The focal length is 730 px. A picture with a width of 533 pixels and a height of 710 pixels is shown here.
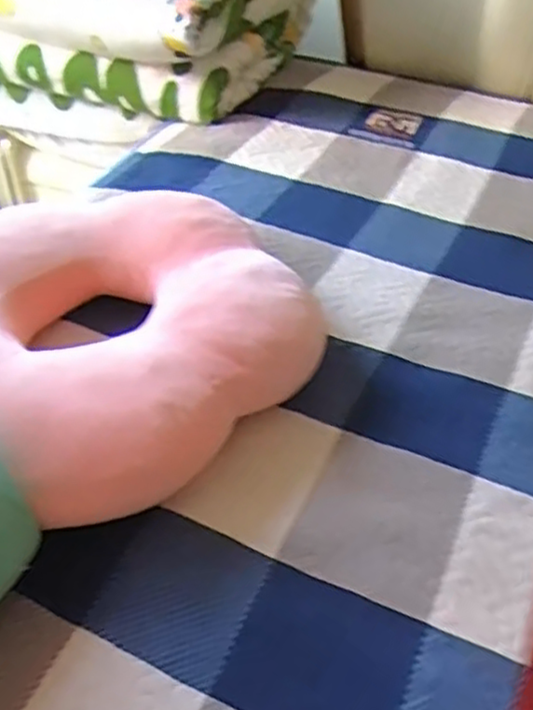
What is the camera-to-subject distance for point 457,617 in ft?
2.155

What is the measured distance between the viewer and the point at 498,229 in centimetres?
115.5

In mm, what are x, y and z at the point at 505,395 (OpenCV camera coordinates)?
(286, 48, 872)

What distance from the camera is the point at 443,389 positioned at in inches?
34.60

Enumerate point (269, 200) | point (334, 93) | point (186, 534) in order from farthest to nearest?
point (334, 93) > point (269, 200) > point (186, 534)

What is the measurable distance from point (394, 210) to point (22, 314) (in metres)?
0.611

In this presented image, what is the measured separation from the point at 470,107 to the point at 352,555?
42.54 inches

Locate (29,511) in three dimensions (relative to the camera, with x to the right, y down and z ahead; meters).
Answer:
(-0.220, 0.145, 0.669)

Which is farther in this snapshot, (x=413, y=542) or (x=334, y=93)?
(x=334, y=93)

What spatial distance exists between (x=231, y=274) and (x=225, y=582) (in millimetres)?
360

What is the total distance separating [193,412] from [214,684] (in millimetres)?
262

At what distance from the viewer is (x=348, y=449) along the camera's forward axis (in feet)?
2.661

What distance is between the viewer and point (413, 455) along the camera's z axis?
0.802 metres

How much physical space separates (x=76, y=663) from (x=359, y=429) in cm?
39.5

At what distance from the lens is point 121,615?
2.133 feet

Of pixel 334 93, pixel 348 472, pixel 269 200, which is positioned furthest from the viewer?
pixel 334 93

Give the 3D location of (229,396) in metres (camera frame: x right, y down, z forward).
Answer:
(-0.039, 0.045, 0.771)

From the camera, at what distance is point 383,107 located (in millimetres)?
1470

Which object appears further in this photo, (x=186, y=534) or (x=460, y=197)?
(x=460, y=197)

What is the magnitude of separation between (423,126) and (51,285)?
32.43 inches

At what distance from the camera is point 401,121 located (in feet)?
4.658

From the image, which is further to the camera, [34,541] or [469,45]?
[469,45]

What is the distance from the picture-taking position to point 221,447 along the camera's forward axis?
2.542 feet
